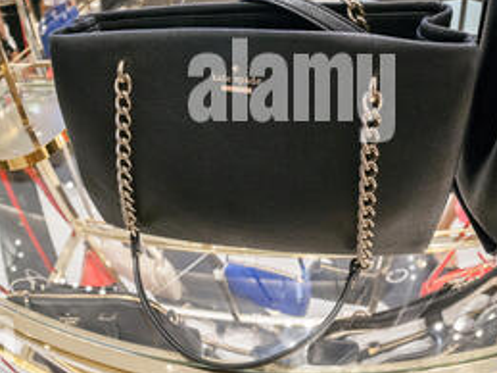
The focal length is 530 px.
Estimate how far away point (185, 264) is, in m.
0.616
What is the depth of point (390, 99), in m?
0.395
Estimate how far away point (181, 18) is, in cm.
44.5
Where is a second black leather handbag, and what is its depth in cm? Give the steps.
Position in the image: (283, 149)
Opposite edges: (64, 118), (463, 133)
Apparent size = √((463 − 64)² + (133 − 118)²) = 399 px
Physical size ≈ 32.0 cm
Distance from the camera = focal length × physical size ÷ apparent size = 530 × 32.0 ÷ 399 = 42.5 cm
